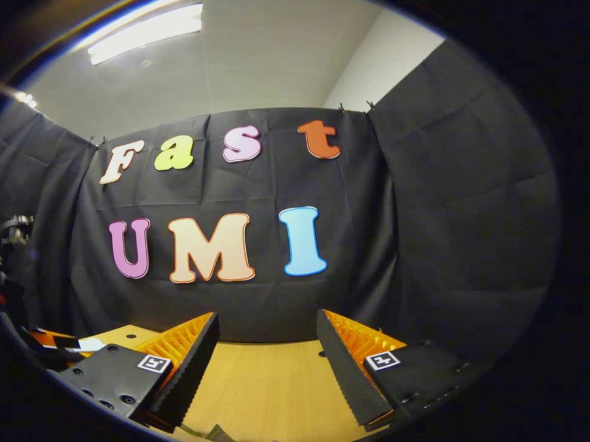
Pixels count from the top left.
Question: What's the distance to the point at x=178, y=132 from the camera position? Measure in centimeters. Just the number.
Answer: 87

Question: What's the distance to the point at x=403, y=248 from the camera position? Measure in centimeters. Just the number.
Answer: 80

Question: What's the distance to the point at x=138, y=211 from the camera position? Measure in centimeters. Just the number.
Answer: 70

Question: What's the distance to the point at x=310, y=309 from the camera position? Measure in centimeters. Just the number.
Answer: 71

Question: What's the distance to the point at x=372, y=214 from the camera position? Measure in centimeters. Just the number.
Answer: 85

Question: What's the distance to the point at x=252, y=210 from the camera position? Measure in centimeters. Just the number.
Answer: 79

